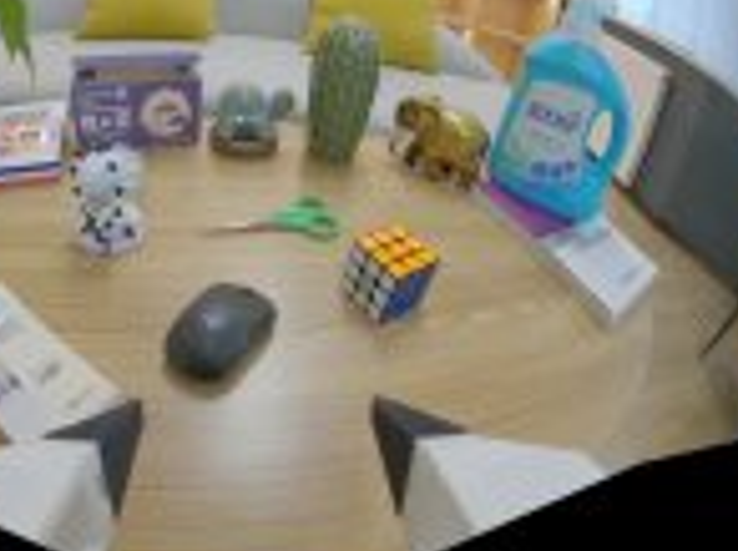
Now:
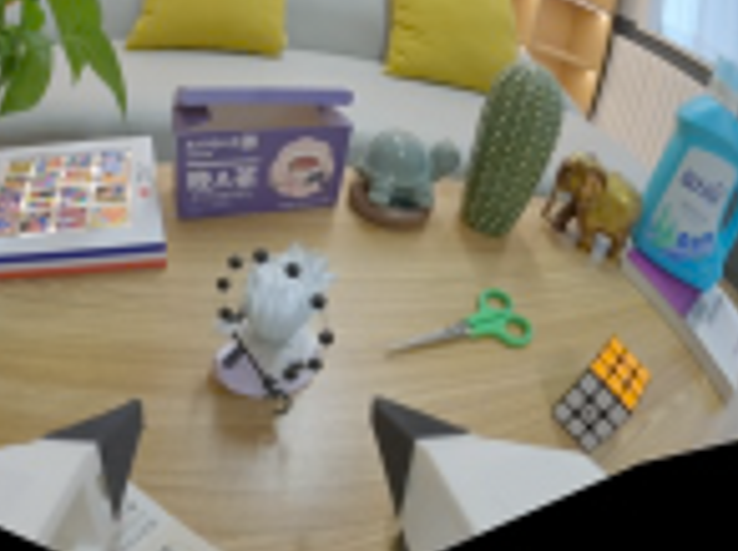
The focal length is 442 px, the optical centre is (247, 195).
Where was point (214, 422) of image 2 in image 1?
[69, 265]
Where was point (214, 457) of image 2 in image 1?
[63, 285]
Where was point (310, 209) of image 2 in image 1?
[176, 144]
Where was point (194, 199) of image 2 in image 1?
[87, 137]
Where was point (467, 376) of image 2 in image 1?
[265, 252]
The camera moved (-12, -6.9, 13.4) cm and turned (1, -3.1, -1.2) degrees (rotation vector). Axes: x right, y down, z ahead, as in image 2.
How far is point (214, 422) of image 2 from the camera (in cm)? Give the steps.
In image 1: (69, 265)
Lens distortion: too large to triangulate
Depth ~ 23.8 cm
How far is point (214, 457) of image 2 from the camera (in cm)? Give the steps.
In image 1: (63, 285)
Lens distortion: too large to triangulate
Depth ~ 21.9 cm
